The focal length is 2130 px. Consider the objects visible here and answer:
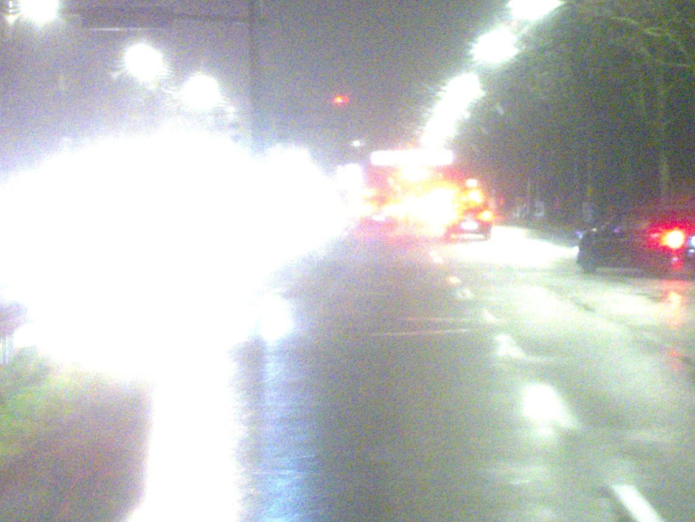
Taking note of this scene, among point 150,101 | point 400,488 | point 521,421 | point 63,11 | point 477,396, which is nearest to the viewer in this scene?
point 400,488

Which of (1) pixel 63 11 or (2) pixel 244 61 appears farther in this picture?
(1) pixel 63 11

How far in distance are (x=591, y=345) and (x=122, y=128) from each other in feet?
69.2

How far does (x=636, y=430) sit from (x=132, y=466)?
3.76 meters

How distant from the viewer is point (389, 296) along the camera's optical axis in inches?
1662

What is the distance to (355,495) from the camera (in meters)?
11.3

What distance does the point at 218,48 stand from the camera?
42005mm

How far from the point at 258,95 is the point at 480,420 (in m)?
27.9

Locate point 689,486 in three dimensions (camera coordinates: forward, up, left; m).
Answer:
(11.65, -1.23, -1.88)

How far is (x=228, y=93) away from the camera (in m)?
42.2

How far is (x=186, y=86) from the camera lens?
42.1 meters

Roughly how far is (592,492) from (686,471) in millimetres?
966

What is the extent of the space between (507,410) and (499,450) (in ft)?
8.19

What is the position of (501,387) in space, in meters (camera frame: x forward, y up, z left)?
(17.07, -1.01, -1.24)

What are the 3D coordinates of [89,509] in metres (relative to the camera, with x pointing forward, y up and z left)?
(10.74, -1.23, 1.29)

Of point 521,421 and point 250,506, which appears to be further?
point 521,421

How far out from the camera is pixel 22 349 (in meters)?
16.4

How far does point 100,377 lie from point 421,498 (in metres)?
5.16

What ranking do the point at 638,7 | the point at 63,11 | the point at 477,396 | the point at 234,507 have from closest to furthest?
the point at 234,507, the point at 477,396, the point at 63,11, the point at 638,7

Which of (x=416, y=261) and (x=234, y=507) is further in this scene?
(x=416, y=261)

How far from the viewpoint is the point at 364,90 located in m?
42.3

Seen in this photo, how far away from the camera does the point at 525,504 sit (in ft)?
35.5

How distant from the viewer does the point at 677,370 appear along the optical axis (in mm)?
19208
